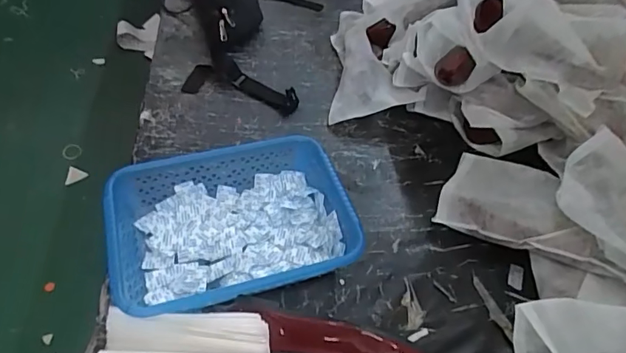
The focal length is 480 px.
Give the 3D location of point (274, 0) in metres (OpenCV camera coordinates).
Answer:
(-0.101, -0.453, 1.215)

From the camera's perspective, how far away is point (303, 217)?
745 millimetres

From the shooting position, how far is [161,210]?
29.09 inches

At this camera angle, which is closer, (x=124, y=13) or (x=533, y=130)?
(x=533, y=130)

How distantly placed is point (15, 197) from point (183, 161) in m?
1.35

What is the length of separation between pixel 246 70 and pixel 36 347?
1.00m

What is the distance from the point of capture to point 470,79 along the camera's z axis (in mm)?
820

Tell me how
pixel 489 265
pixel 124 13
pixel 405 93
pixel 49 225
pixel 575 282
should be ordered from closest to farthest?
1. pixel 575 282
2. pixel 489 265
3. pixel 405 93
4. pixel 49 225
5. pixel 124 13

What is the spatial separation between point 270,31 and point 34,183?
118.6cm

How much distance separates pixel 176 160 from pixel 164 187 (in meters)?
0.05

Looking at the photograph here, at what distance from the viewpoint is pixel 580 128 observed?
78.8cm

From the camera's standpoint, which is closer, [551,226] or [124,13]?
[551,226]

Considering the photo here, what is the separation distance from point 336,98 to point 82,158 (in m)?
1.27

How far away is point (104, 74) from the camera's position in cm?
219.1

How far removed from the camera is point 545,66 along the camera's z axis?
0.74m

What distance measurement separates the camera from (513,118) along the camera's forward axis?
822 millimetres

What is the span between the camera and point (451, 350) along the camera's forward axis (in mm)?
647

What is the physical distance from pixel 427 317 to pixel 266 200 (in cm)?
30.0

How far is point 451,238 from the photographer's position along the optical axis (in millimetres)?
763

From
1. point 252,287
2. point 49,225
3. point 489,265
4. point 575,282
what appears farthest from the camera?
point 49,225

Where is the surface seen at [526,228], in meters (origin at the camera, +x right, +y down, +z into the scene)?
(0.312, 0.075, 0.702)

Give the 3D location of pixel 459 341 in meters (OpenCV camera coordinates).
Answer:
(0.199, 0.224, 0.658)

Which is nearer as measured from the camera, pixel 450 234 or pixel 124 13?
pixel 450 234
